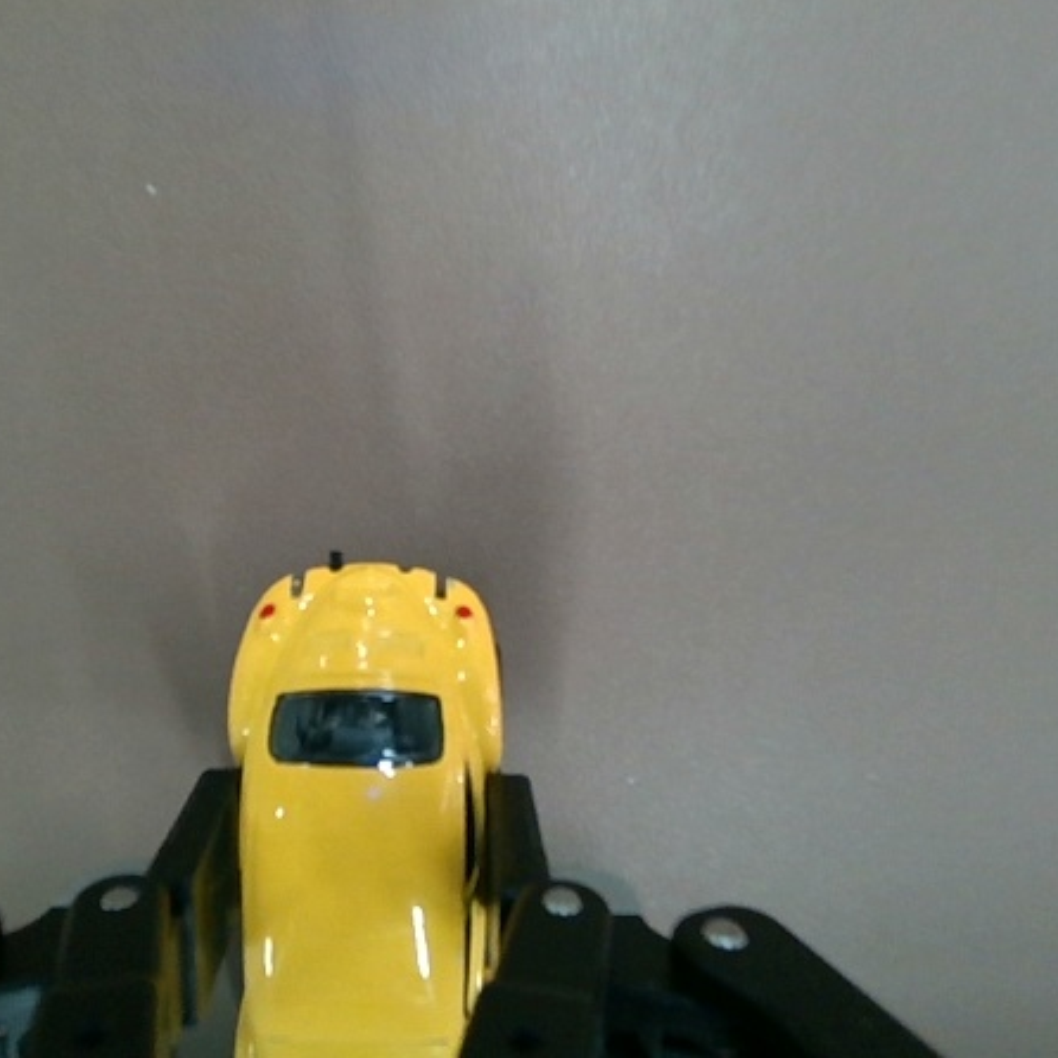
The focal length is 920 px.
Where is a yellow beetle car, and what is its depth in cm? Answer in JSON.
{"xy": [364, 689], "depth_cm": 14.2}
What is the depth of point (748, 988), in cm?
9.8
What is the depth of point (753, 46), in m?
0.15
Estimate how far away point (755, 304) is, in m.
0.16
